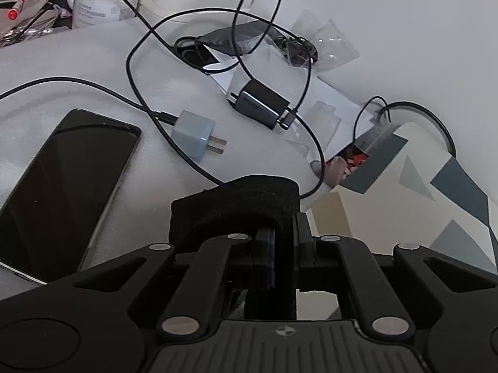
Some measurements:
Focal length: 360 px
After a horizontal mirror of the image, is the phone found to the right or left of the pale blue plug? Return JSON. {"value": "right"}
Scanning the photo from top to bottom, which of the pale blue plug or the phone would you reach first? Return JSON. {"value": "the pale blue plug"}
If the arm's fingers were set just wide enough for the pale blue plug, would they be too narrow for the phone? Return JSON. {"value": "yes"}
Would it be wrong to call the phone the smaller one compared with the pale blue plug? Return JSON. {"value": "yes"}
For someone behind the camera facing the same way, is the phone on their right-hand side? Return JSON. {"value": "no"}
